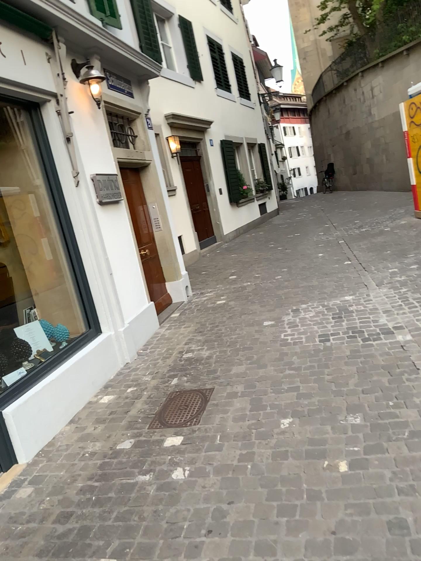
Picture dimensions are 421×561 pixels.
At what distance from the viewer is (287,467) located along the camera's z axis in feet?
7.70

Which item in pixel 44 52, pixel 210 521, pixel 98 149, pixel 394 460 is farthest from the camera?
pixel 98 149

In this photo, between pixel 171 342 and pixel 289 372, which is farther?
pixel 171 342

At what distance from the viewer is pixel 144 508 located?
2.24 metres

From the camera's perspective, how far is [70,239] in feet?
13.4

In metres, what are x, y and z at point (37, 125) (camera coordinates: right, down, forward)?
(-1.43, -1.27, 3.85)

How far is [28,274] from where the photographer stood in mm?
4355

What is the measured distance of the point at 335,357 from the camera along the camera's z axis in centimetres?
355

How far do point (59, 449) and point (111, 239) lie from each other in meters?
2.16

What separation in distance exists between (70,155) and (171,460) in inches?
110

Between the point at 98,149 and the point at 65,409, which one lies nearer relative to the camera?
the point at 65,409

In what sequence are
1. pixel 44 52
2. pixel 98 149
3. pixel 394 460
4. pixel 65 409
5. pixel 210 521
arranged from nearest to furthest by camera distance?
1. pixel 210 521
2. pixel 394 460
3. pixel 65 409
4. pixel 44 52
5. pixel 98 149

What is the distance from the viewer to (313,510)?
6.63 ft

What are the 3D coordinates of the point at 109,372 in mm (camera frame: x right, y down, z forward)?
(-893, 823, 4098)

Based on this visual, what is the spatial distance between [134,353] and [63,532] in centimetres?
235

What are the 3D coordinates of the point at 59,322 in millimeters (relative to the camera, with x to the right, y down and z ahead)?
(-1398, 398, 4289)

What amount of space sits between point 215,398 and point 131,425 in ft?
1.95

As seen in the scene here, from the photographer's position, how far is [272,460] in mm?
2428

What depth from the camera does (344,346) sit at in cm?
372

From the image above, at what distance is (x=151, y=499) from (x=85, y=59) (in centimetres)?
408

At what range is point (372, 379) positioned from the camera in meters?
3.08

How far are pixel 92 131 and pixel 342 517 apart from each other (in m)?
3.83

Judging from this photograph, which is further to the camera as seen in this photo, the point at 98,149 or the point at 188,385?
the point at 98,149
